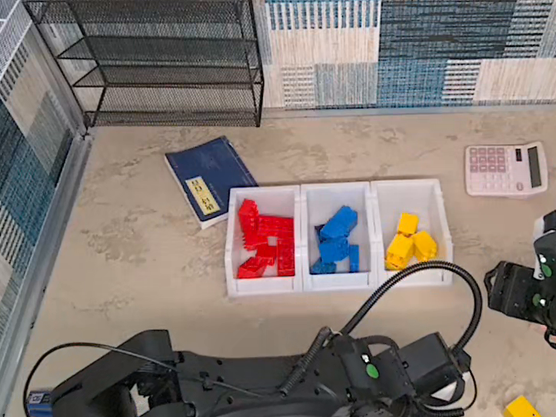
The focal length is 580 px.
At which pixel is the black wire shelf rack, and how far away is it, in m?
(142, 38), 1.114 m
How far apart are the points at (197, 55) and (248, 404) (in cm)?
81.7
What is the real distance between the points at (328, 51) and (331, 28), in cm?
5.2
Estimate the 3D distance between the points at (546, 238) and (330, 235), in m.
0.411
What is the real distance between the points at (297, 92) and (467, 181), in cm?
39.8
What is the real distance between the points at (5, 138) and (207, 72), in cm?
38.4
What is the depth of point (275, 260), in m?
0.985
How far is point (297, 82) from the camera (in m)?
1.210
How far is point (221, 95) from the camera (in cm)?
122.1
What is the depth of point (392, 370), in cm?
63.5
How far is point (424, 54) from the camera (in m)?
1.164
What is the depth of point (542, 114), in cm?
123.2
